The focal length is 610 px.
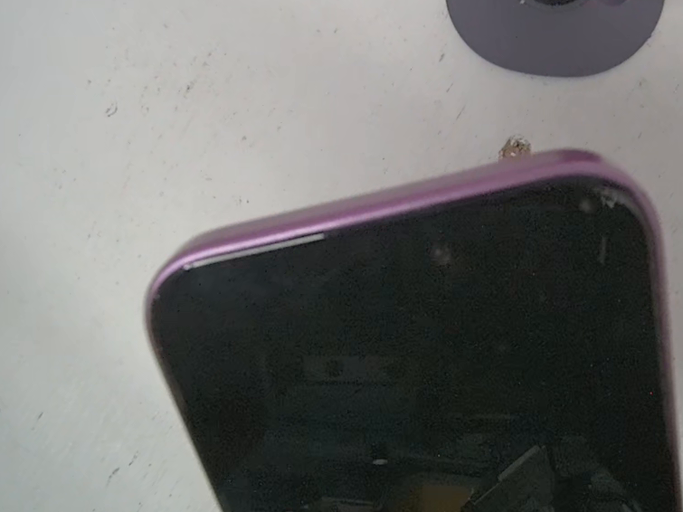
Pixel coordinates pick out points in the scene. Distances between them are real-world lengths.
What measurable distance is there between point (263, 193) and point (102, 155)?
0.073 m

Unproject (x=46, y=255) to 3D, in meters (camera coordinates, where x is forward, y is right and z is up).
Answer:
(0.257, -0.120, 0.000)

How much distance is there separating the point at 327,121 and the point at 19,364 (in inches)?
6.03

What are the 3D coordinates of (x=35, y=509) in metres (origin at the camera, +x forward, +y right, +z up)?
(0.242, -0.115, -0.089)

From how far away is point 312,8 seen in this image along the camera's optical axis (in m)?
0.248

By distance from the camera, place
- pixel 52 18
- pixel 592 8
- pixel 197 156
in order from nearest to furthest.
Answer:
pixel 592 8
pixel 197 156
pixel 52 18

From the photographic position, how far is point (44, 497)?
0.242m

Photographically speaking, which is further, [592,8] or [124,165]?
[124,165]

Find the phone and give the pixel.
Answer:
(419, 395)

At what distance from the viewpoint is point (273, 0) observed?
0.828 feet

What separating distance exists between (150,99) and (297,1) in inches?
2.86

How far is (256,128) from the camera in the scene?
24.6 cm

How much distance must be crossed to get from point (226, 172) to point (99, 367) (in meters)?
0.087

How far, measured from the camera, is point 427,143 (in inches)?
9.06

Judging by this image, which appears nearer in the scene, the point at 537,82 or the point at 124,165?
the point at 537,82

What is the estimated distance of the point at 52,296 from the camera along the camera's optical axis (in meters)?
0.254

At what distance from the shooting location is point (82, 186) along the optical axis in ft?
0.848

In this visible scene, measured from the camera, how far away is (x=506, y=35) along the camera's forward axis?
0.749ft
